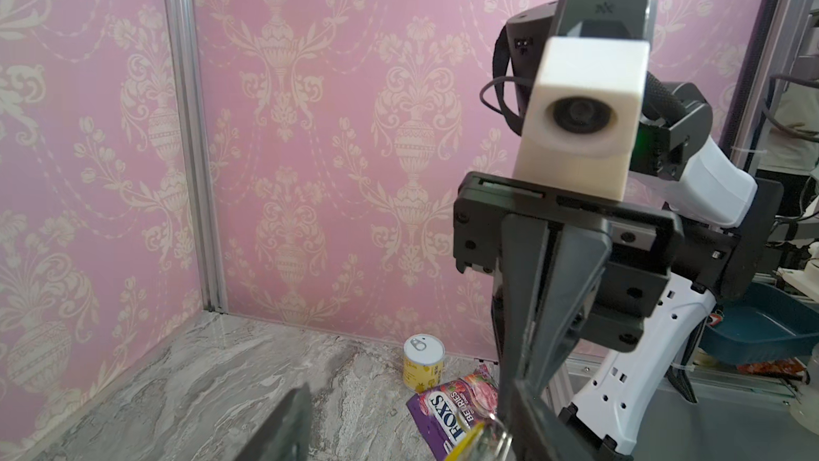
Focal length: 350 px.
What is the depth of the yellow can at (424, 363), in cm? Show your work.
Physical size ≈ 6.8 cm
Endpoints: (403, 362), (442, 364)
Apparent size = sqrt((442 - 403)^2 + (364 - 362)^2) = 39 px
Distance = focal length * physical size / apparent size = 350 * 6.8 / 39 = 61.0 cm
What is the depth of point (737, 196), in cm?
35.2
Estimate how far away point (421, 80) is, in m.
0.652
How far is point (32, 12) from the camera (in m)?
0.474
